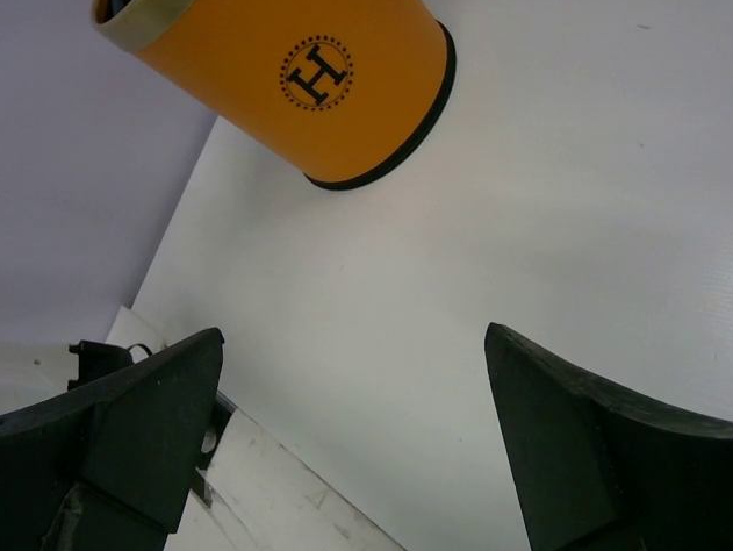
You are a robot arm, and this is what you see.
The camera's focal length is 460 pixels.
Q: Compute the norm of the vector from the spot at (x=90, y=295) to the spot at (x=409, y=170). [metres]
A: Best guess: 0.592 m.
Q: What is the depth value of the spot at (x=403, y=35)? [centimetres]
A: That's 40.4 cm.
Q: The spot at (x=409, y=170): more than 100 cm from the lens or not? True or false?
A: false
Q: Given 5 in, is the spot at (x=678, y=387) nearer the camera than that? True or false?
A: false
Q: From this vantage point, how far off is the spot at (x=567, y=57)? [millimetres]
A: It's 391 mm away.
